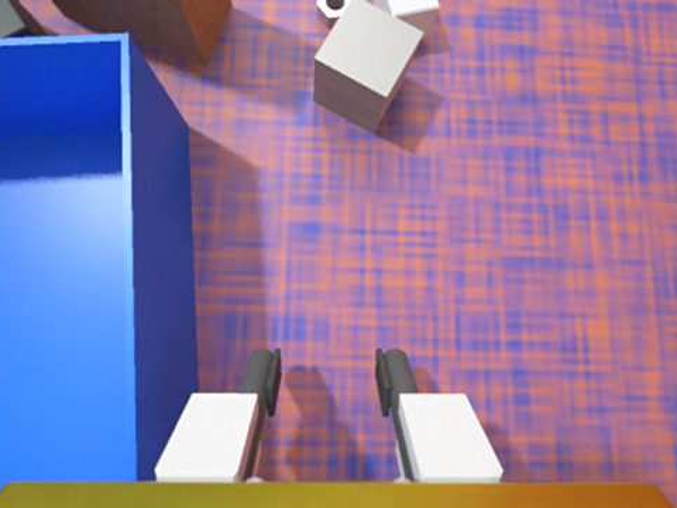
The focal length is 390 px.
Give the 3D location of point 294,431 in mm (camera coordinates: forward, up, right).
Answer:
(177, -82, -21)

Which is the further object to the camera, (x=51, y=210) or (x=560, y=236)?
(x=560, y=236)

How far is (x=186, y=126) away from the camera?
18.9 centimetres

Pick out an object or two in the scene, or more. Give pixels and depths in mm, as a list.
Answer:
- cube (363, 64): 166 mm
- bin (27, 267): 174 mm
- nut (330, 16): 198 mm

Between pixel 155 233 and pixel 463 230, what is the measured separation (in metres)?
0.142

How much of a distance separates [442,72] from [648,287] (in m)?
0.152

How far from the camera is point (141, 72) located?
0.447 ft

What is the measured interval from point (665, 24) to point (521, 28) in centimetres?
8.3

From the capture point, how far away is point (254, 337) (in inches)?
7.13

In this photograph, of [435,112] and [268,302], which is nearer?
[268,302]

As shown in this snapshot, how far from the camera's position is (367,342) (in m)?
0.185

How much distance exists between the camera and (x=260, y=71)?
20.0 cm

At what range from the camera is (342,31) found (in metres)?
0.168

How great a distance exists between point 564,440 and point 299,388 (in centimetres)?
12.8

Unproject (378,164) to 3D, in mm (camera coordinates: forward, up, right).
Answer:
(198, 46, 20)

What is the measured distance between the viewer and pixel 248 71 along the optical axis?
0.654 feet

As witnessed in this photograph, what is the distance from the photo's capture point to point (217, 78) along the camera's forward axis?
197mm
